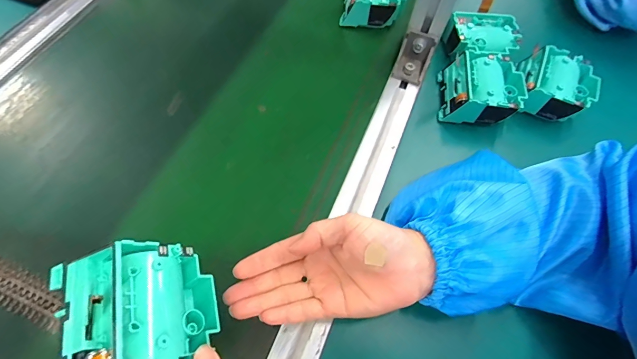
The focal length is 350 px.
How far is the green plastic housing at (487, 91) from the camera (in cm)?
38.0
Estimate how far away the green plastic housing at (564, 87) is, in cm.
38.5
